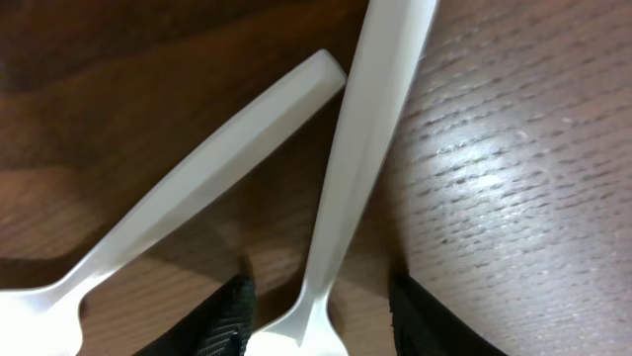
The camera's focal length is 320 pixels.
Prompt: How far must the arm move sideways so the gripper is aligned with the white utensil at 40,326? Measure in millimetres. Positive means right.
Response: -89

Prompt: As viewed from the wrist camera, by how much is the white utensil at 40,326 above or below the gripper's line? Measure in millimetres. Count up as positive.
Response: -16

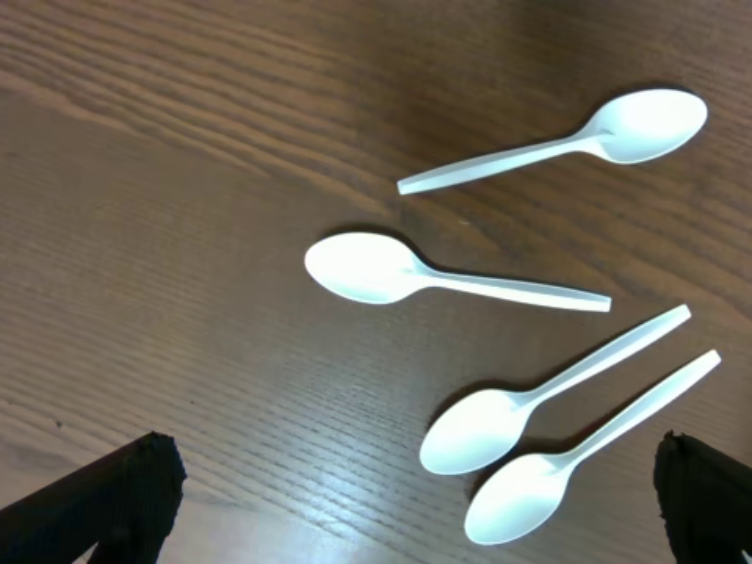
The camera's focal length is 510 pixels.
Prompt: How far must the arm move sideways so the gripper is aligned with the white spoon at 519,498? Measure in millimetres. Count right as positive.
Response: 59

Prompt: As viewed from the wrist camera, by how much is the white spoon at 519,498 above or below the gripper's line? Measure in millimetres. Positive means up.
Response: -156

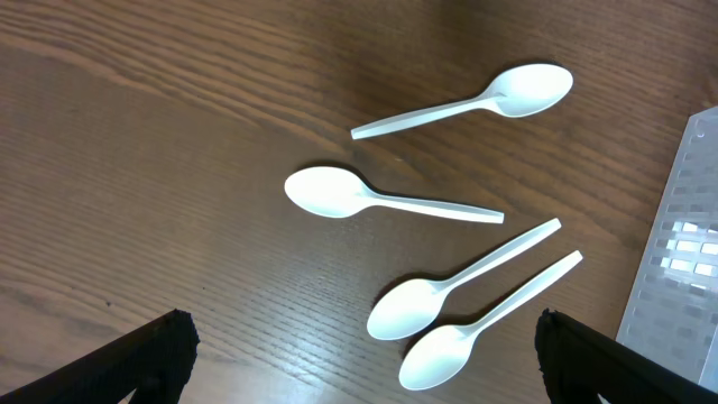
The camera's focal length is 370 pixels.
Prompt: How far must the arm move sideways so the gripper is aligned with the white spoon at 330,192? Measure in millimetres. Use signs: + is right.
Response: -23

